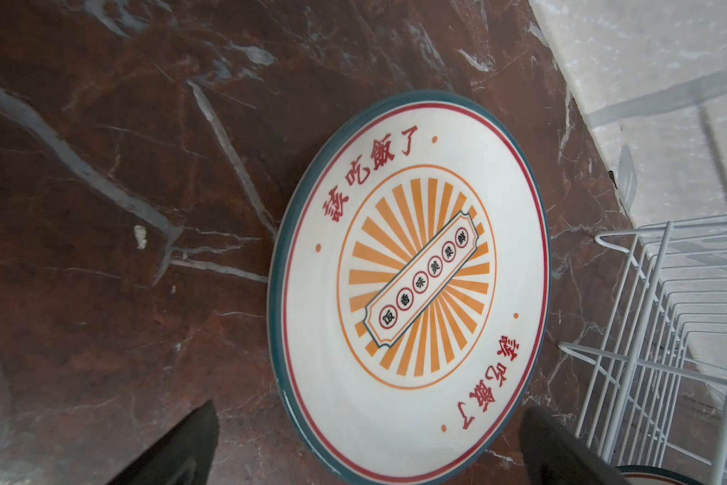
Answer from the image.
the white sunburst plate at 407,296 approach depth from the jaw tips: 8.8 centimetres.
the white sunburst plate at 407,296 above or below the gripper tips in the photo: Above.
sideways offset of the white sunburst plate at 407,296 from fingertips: Right 2.3 centimetres.
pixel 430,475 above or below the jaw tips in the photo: Below.
